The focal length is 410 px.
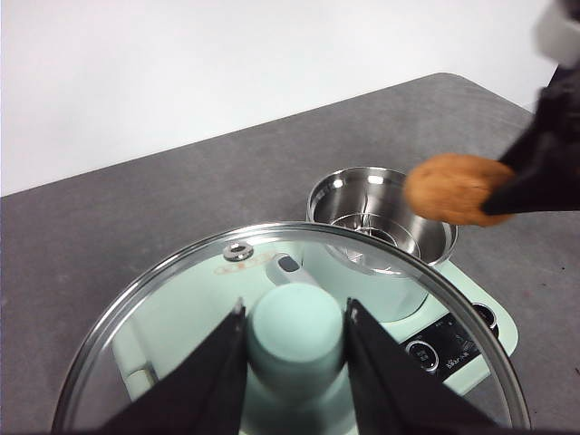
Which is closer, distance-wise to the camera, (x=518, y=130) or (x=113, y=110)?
(x=113, y=110)

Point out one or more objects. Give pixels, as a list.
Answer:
- glass lid (182, 282)

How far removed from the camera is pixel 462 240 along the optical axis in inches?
24.31

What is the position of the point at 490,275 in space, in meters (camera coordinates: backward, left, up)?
(-0.571, -0.268, -0.080)

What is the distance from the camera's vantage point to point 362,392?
10.0 centimetres

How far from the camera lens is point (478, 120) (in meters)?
0.879

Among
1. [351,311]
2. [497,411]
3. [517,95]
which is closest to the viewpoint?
[351,311]

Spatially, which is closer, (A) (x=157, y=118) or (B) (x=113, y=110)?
(B) (x=113, y=110)

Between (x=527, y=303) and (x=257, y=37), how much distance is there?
0.574 metres

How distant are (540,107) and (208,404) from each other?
288mm

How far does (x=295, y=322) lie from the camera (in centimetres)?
10.6

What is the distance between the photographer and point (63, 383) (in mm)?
147

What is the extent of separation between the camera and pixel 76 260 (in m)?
0.535

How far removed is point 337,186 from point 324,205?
0.030m

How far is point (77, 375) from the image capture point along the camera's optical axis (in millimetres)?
148

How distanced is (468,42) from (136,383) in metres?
1.058

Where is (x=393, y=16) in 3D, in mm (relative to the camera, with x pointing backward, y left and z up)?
(-838, -196, 408)

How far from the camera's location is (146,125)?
2.212ft
